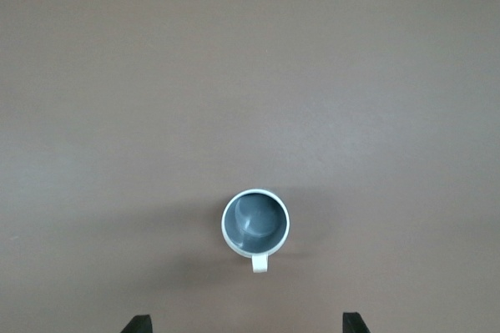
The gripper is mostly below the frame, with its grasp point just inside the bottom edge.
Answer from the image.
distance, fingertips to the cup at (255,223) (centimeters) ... 31.1
